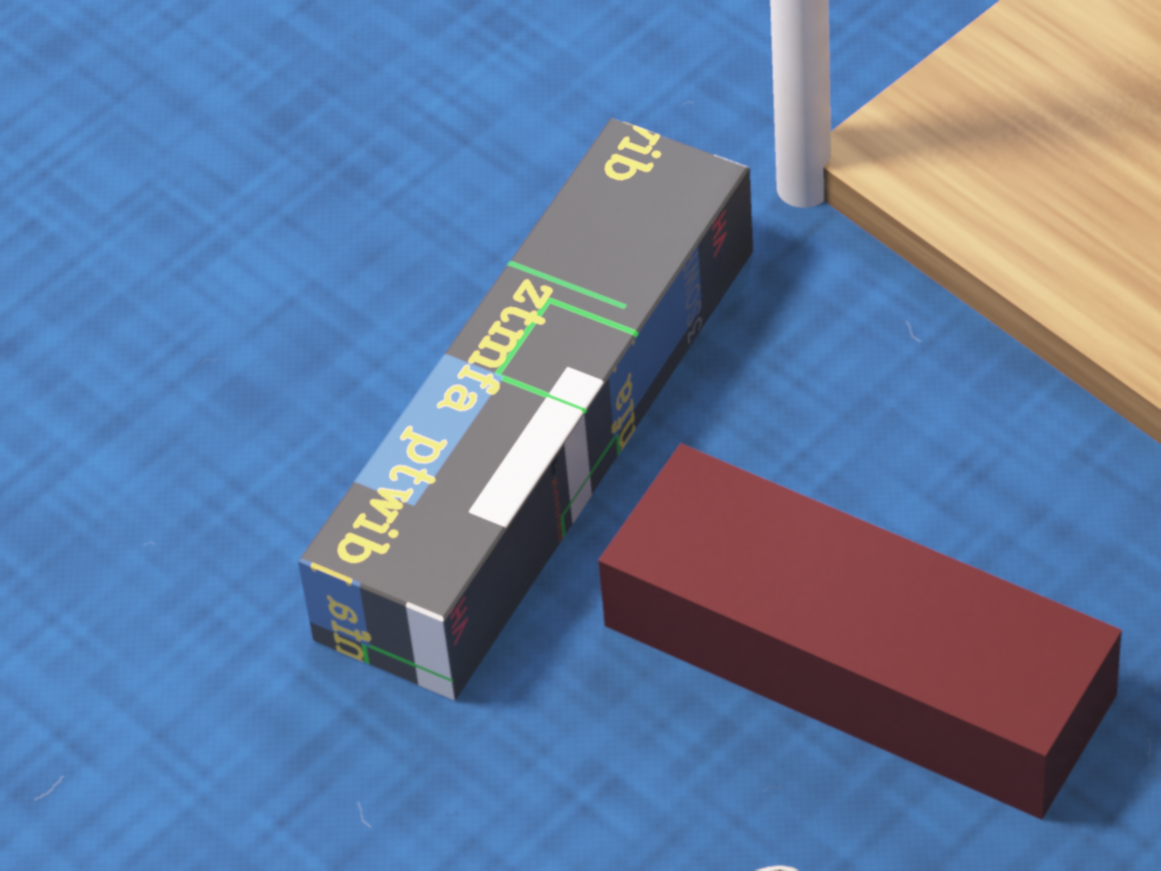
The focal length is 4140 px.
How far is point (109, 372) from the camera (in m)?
1.194
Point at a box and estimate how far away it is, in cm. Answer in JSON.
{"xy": [528, 408], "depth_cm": 112.7}
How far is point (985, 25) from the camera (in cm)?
123.7
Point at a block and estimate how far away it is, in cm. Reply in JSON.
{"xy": [861, 629], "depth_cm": 108.5}
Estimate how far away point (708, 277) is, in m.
1.179
